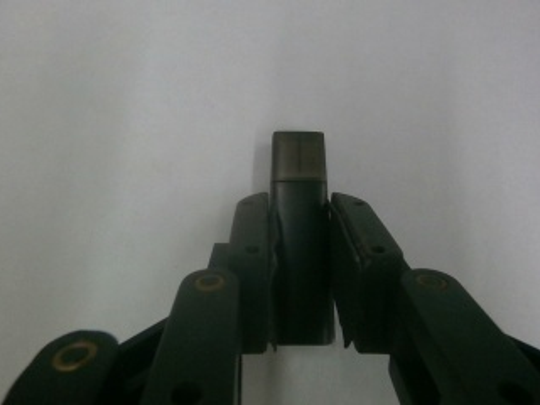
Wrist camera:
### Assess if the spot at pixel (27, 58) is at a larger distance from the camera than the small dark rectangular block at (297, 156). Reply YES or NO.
YES

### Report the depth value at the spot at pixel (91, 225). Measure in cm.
Close to 11.0 centimetres.

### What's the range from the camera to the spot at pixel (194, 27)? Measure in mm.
I'd estimate 129 millimetres.

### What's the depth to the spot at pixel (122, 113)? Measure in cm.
Somewhere near 11.9 centimetres.

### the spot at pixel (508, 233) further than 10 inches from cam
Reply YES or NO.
NO

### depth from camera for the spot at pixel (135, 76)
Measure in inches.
The depth is 4.8 inches.

